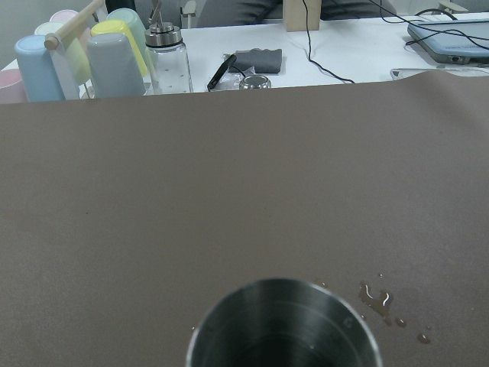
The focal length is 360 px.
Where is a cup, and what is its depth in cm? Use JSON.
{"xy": [289, 323], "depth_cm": 11.1}
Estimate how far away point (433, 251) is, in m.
0.253
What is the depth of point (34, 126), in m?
0.414
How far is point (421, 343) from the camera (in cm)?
20.3
